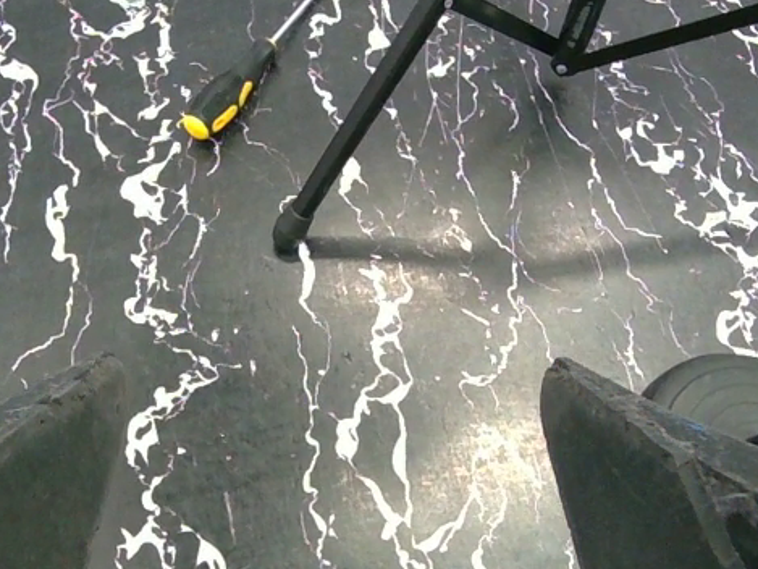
How far am I from the yellow-handled screwdriver at [236, 84], measured at the fingertips?
A) 66 cm B) 16 cm C) 8 cm D) 32 cm
D)
